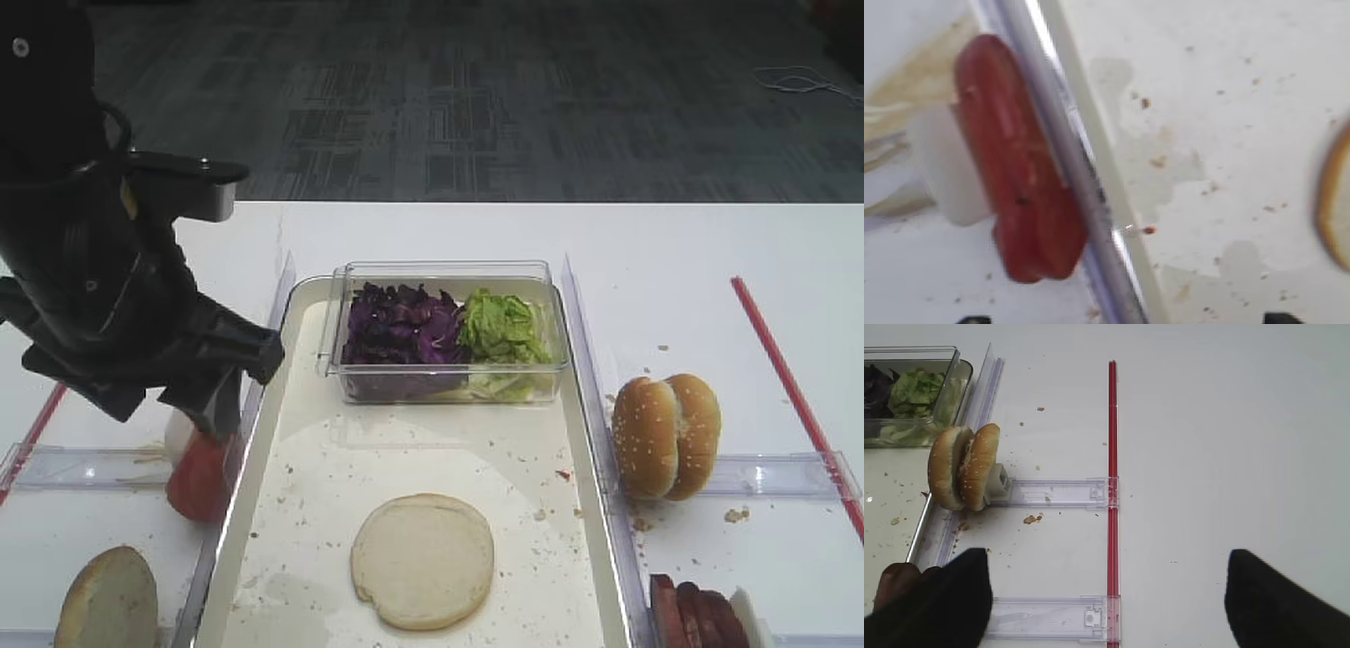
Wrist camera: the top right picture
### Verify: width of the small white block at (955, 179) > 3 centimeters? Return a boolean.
False

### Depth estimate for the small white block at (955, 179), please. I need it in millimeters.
185 millimeters.

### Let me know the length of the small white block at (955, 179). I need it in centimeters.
4.0 centimeters.

